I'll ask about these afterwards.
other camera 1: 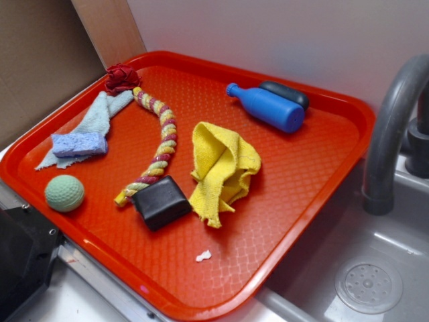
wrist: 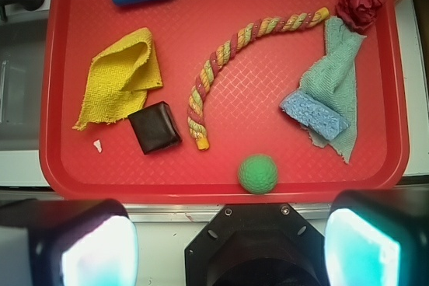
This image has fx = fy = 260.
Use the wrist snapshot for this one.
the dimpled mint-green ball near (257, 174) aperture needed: 3.9 centimeters
